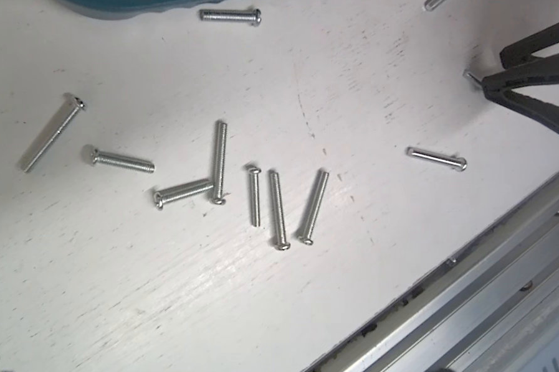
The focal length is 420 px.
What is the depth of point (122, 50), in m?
0.221
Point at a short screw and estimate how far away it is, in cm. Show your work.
Location: (275, 178)
Edges: (270, 170), (283, 250)
Size in the image = √((283 - 270)² + (250 - 170)²) = 81 px
Actual size ≈ 4.5 cm
Distance = focal length · actual size / size in the image = 420 · 4.5 / 81 = 23.3 cm
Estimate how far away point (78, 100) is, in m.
0.210
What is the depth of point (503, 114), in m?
0.302
